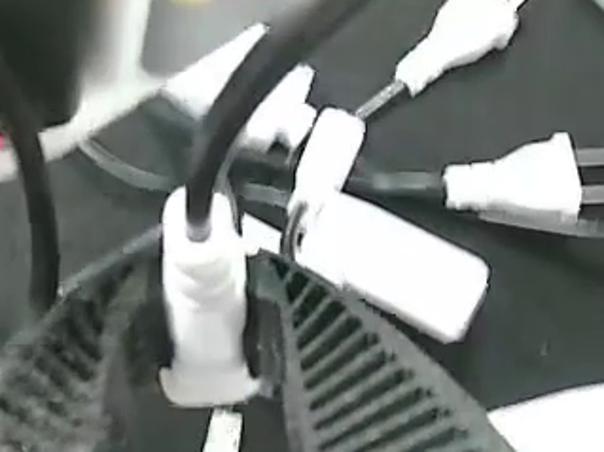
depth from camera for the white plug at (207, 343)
Around 126 mm

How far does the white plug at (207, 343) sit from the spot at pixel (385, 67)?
Around 178 mm

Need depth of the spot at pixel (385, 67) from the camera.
Around 284 mm

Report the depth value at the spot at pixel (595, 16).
Around 293 mm

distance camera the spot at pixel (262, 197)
Around 266 mm

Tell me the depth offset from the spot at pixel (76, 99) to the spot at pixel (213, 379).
Around 23 mm

